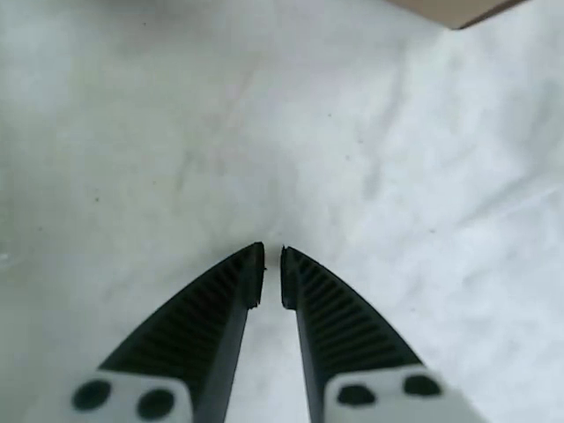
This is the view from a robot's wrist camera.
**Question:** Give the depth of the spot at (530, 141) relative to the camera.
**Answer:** 11.9 cm

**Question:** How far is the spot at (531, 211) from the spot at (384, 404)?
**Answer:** 8.6 cm

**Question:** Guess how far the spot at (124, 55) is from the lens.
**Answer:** 11.9 cm

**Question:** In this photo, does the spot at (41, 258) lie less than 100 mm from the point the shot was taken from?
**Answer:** Nope

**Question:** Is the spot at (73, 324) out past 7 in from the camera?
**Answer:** Nope

